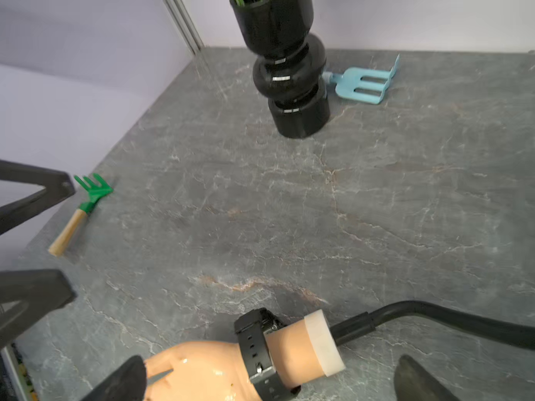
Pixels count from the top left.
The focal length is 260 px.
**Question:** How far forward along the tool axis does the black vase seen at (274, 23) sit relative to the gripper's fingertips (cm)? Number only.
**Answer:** 29.8

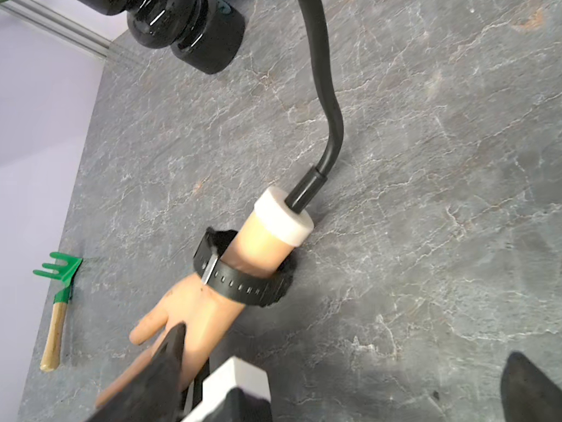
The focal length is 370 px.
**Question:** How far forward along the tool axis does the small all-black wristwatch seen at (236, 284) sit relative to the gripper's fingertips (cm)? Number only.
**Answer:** 13.8

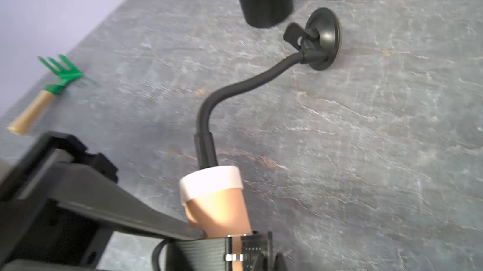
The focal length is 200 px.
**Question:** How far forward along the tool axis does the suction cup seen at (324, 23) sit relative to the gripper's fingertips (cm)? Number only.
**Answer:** 23.4

